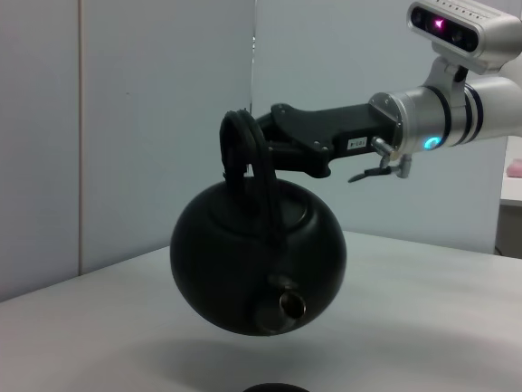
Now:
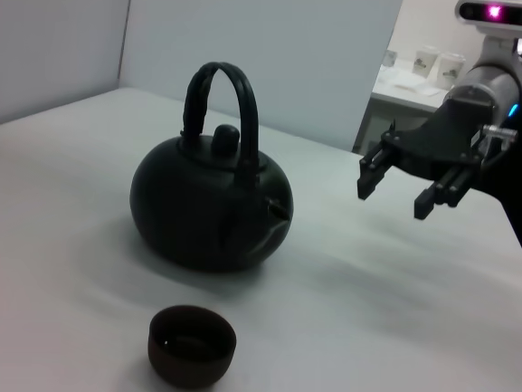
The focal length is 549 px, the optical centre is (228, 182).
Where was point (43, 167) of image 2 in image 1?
[169, 285]
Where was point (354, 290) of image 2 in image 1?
[482, 379]
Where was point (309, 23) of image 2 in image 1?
hidden
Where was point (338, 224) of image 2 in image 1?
[469, 319]
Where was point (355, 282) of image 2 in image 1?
[484, 371]
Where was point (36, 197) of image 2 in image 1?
[159, 308]
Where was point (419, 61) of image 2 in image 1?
out of view
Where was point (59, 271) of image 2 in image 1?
[169, 364]
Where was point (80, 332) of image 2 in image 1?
out of view
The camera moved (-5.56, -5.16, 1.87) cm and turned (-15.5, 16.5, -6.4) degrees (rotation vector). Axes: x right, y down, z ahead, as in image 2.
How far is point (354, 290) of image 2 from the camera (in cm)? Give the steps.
Same point in image 1: (482, 379)
Lens distortion: small
With the camera's turn undone = (482, 379) rotated by (15.5, -16.5, 6.4) degrees = (287, 229)
Parallax in x = 287 - 354 = -67 px
Pixels from centre = 287 - 228 = 59 px
Depth = (focal length * move right - pixels from centre * move ahead) / parallax = (549 * (-5.56) - 59 * 1.87) / (-67) = (-3052.44 - 110.33) / (-67) = -3162.77 / (-67) = 47.2 cm
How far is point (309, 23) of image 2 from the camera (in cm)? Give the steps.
Same point in image 1: hidden, so can't triangulate
Depth by eye: about 81.8 cm
